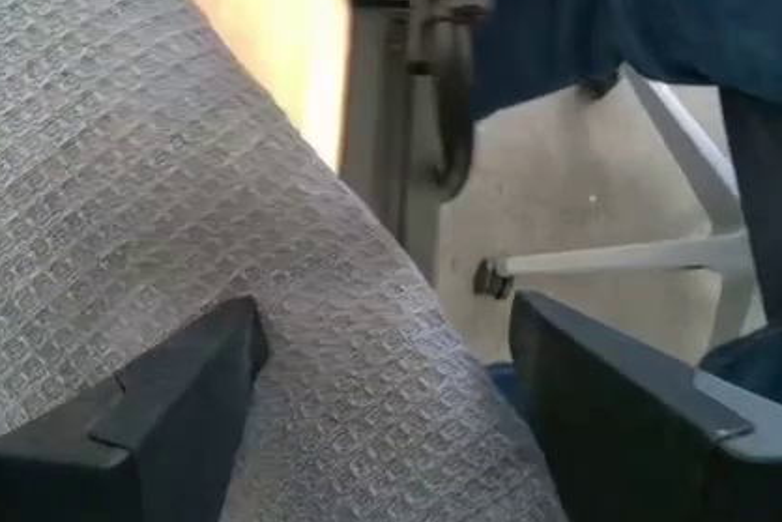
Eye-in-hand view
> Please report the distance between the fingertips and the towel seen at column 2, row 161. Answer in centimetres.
7.1
